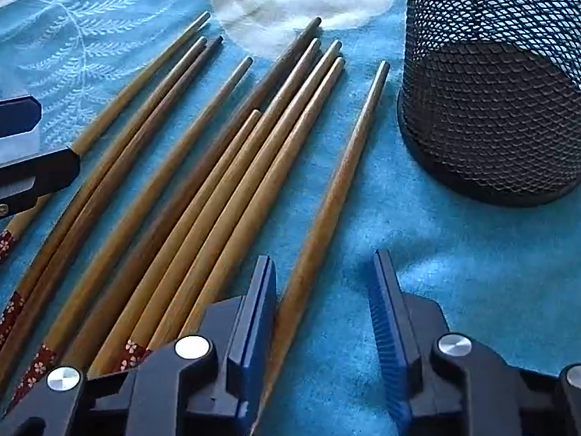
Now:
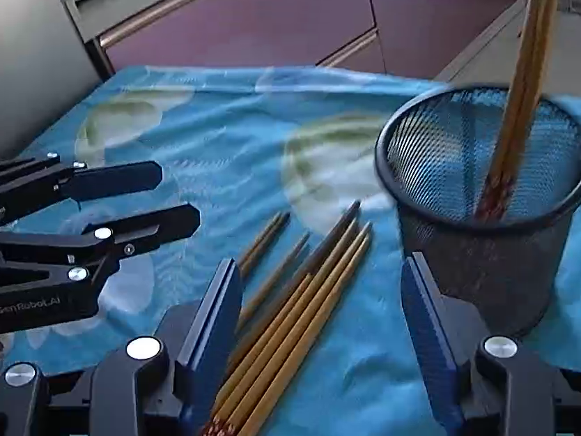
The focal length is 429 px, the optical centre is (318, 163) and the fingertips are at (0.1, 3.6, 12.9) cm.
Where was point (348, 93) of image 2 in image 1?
out of view
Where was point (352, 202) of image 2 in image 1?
[308, 21]
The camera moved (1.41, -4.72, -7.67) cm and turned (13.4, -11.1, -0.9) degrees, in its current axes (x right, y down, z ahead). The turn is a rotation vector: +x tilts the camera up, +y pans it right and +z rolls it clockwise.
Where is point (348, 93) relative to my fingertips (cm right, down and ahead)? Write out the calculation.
Match in image 1: out of view, so can't triangulate
Estimated depth ≈ 37.6 cm
Right of the camera = (x - centre x) * depth / focal length = (348 - 318) * 37.6 / 429 = 2.6 cm
Down from the camera = (y - centre y) * depth / focal length = (93 - 163) * 37.6 / 429 = -6.1 cm
Offset = (right, down, depth) - fingertips = (2.6, -6.1, 37.6) - (0.1, 3.6, 12.9) = (2.5, -9.7, 24.7) cm
Between the fingers? no
